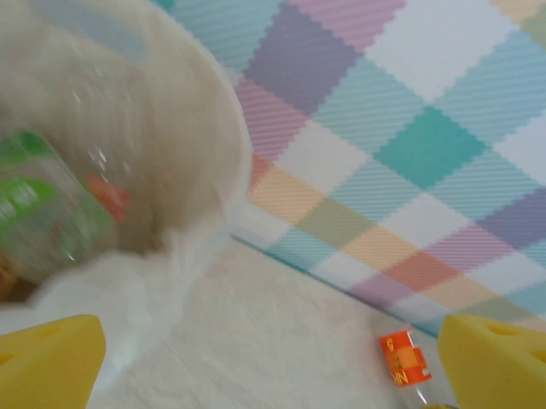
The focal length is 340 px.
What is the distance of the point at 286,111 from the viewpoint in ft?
1.231

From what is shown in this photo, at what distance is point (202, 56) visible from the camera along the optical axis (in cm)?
26.0

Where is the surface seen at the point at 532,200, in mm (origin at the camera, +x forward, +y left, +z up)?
(394, -315, 6)

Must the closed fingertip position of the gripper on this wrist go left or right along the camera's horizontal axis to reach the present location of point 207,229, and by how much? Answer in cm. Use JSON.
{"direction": "left", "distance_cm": 3.3}

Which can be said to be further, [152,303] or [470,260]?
[470,260]

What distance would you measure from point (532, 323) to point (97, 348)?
0.729 meters

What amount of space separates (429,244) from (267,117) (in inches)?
11.97

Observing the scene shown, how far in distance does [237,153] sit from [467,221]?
359mm

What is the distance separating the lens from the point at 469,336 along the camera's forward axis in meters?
0.080

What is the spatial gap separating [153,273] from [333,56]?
26.9 cm

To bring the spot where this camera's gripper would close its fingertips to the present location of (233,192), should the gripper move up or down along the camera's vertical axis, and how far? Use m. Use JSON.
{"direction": "up", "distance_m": 0.043}

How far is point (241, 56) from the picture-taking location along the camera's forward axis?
13.36 inches

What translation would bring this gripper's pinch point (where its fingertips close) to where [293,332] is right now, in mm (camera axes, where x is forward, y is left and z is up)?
(422, -39, -161)

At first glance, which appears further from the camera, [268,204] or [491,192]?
[268,204]

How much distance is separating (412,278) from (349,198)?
212mm

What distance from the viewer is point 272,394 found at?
451mm

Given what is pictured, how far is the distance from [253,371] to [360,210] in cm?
26.5

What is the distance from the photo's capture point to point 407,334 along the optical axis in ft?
1.751

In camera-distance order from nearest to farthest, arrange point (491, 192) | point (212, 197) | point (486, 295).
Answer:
point (212, 197) → point (491, 192) → point (486, 295)

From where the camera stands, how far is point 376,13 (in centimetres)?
28.5

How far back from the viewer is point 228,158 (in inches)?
9.06

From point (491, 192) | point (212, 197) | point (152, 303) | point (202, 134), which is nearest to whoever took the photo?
point (152, 303)

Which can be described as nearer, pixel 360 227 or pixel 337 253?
pixel 360 227

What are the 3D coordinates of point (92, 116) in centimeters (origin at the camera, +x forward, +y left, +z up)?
(33.2, 17.5, 8.9)

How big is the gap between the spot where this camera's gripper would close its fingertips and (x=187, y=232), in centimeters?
10.1

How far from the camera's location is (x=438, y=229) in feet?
1.518

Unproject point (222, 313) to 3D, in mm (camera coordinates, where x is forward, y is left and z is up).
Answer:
(476, 65, -153)
